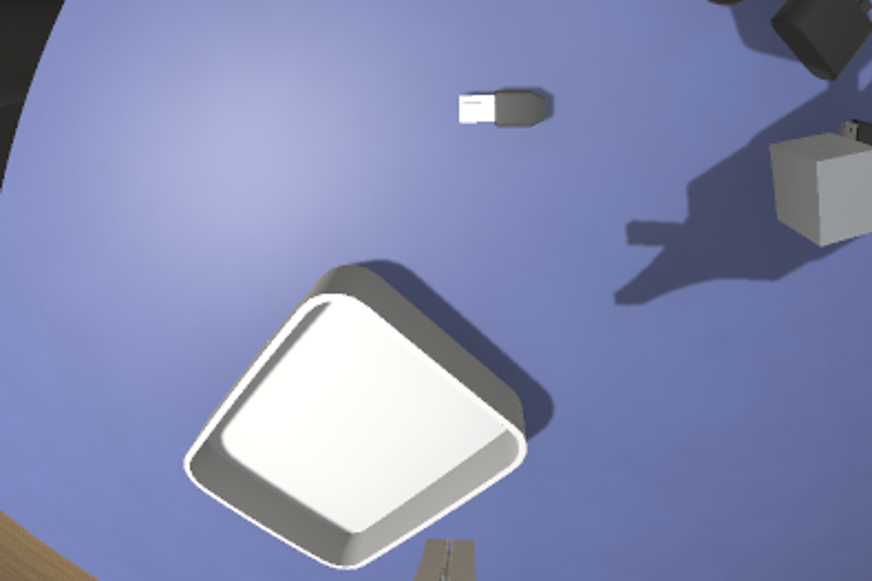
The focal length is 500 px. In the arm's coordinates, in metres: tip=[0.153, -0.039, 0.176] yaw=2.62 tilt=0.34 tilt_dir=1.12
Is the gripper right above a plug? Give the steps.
Plug: pixel (504, 109)
Spot straight below the gripper: (460, 311)
Offset right in the picture ≈ 0.022 m
Offset up in the picture ≈ 0.100 m
Picture right, in the arm's axes = (cos(yaw), sin(yaw)) = (cos(2.62), sin(2.62)) = (-0.867, 0.498)
Picture up, in the arm's axes = (-sin(yaw), cos(yaw)) = (-0.498, -0.867)
Move = offset right × picture right + offset up × picture up = 0.022 × (-0.867, 0.498) + 0.100 × (-0.498, -0.867) = (-0.069, -0.076) m
New position = tip + move = (0.153, -0.039) + (-0.069, -0.076) = (0.084, -0.115) m
Length of the move = √((-0.069)² + (-0.076)²) = 0.103 m
Lined up (within 0.02 m)? 0.103 ≥ 0.02, so no
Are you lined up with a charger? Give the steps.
Charger: pixel (824, 23)
Spot straight below the gripper: (460, 311)
Offset right in the picture ≈ 0.165 m
Offset up in the picture ≈ 0.159 m
Picture right, in the arm's axes = (cos(yaw), sin(yaw)) = (cos(2.62), sin(2.62)) = (-0.867, 0.498)
Picture up, in the arm's axes = (-sin(yaw), cos(yaw)) = (-0.498, -0.867)
Move = offset right × picture right + offset up × picture up = 0.165 × (-0.867, 0.498) + 0.159 × (-0.498, -0.867) = (-0.222, -0.056) m
New position = tip + move = (0.153, -0.039) + (-0.222, -0.056) = (-0.069, -0.095) m
Length of the move = √((-0.222)² + (-0.056)²) = 0.229 m
Lined up (within 0.02 m)? 0.229 ≥ 0.02, so no
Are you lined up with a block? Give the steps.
Block: pixel (826, 186)
Spot straight below the gripper: (460, 311)
Offset right in the picture ≈ 0.164 m
Offset up in the picture ≈ 0.084 m
Picture right, in the arm's axes = (cos(yaw), sin(yaw)) = (cos(2.62), sin(2.62)) = (-0.867, 0.498)
Picture up, in the arm's axes = (-sin(yaw), cos(yaw)) = (-0.498, -0.867)
Move = offset right × picture right + offset up × picture up = 0.164 × (-0.867, 0.498) + 0.084 × (-0.498, -0.867) = (-0.184, 0.009) m
New position = tip + move = (0.153, -0.039) + (-0.184, 0.009) = (-0.031, -0.030) m
Length of the move = √((-0.184)² + 0.009²) = 0.184 m
Lined up (within 0.02 m)? 0.184 ≥ 0.02, so no
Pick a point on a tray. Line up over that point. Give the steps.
Tray: pixel (356, 425)
Spot straight below the gripper: (460, 311)
Offset right in the picture ≈ -0.063 m
Offset up in the picture ≈ -0.072 m
Picture right, in the arm's axes = (cos(yaw), sin(yaw)) = (cos(2.62), sin(2.62)) = (-0.867, 0.498)
Picture up, in the arm's axes = (-sin(yaw), cos(yaw)) = (-0.498, -0.867)
Move = offset right × picture right + offset up × picture up = -0.063 × (-0.867, 0.498) + (-0.072) × (-0.498, -0.867) = (0.090, 0.031) m
New position = tip + move = (0.153, -0.039) + (0.090, 0.031) = (0.243, -0.008) m
Length of the move = √(0.090² + 0.031²) = 0.095 m
Lined up to begin with (within 0.02 m)? 0.095 ≥ 0.02, so no
